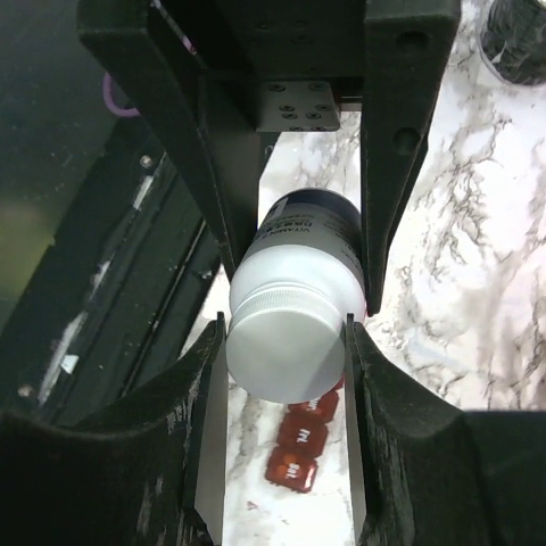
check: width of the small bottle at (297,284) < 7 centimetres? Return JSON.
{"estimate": true}
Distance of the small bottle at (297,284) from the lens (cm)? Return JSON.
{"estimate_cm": 14.1}
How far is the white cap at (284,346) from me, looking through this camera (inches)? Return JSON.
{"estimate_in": 5.4}
